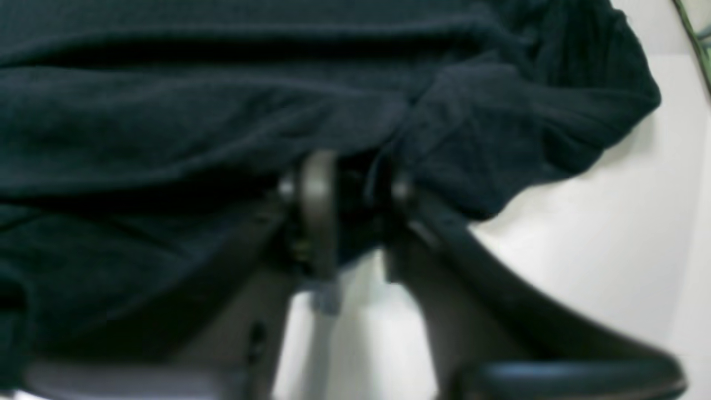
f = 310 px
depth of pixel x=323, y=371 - 10.3 cm
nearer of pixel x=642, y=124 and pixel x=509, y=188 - pixel x=509, y=188
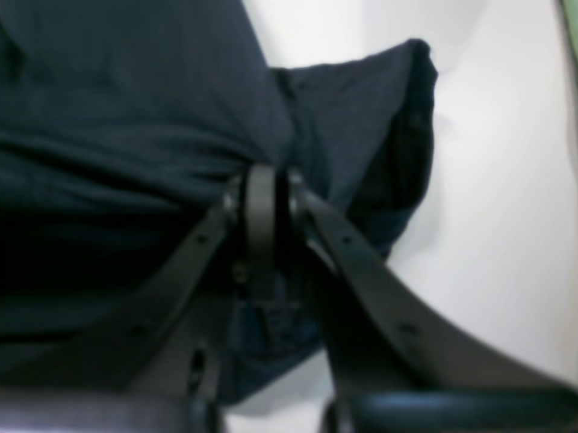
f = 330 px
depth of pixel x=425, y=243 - 20.6 cm
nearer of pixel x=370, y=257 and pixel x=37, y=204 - pixel x=370, y=257
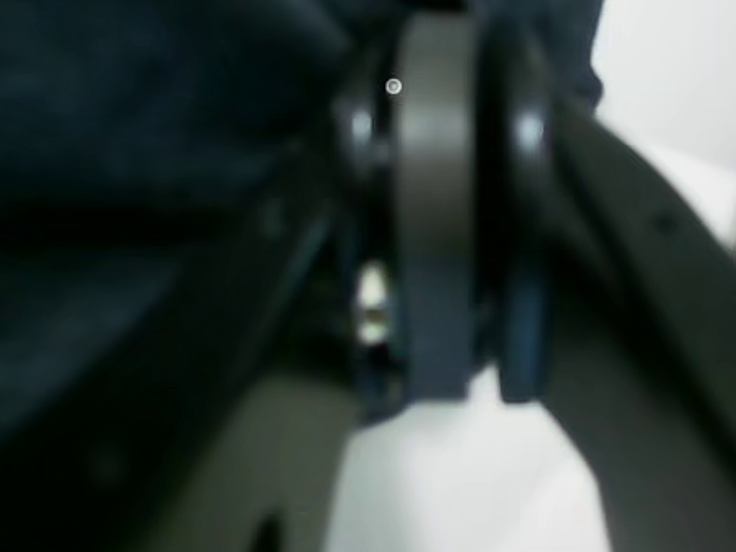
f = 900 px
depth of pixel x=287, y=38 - 16.0 cm
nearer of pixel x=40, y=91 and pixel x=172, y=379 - pixel x=172, y=379
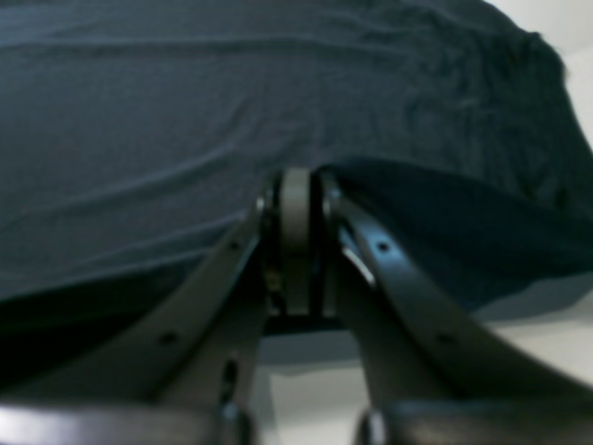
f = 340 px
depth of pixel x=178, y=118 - 27.0 cm
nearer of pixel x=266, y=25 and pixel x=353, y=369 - pixel x=353, y=369
